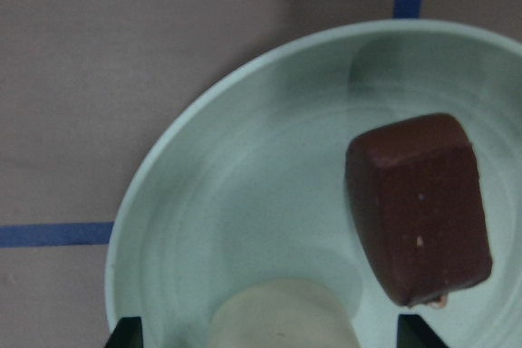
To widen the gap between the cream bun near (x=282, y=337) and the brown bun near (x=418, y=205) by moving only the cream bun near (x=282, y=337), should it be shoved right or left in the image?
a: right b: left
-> b
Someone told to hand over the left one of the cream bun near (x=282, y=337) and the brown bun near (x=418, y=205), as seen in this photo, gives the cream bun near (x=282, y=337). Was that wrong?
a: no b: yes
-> a
